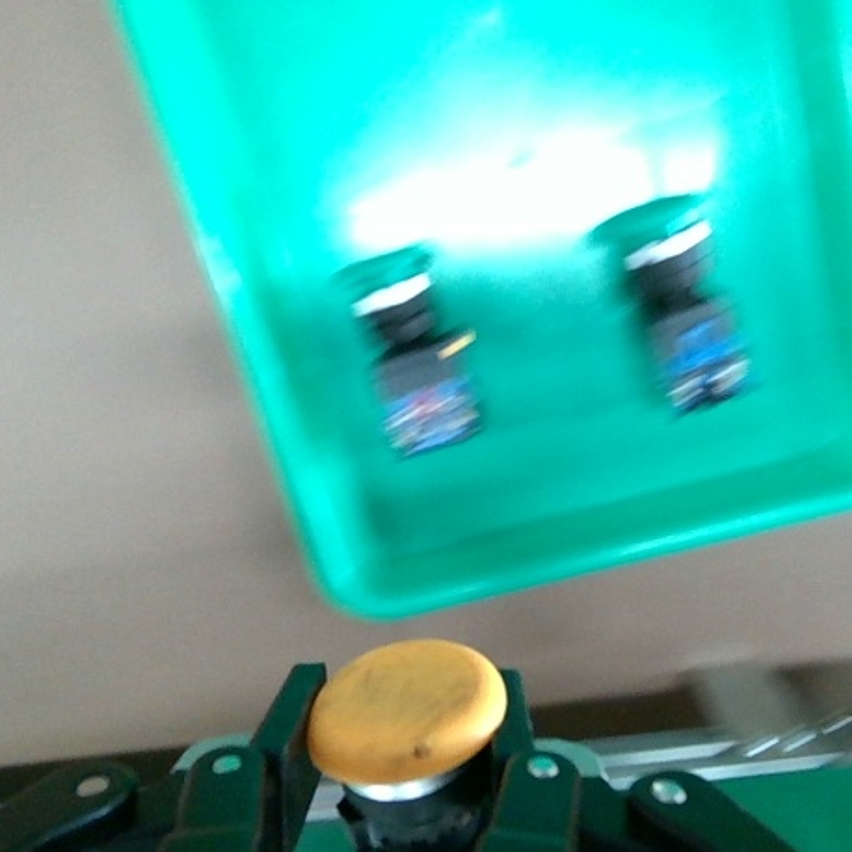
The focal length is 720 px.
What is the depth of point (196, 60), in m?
0.28
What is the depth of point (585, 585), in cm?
33.1
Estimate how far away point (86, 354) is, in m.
0.31
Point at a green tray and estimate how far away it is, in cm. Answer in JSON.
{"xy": [346, 131], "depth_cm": 28.5}
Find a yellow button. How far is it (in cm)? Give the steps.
Position in the image: (412, 707)
Opposite edges: (311, 712), (505, 712)
Apparent span = 505 - 311 = 194 px
Actual span ≈ 3.7 cm
Distance = focal length · actual span / apparent span = 720 · 3.7 / 194 = 13.7 cm
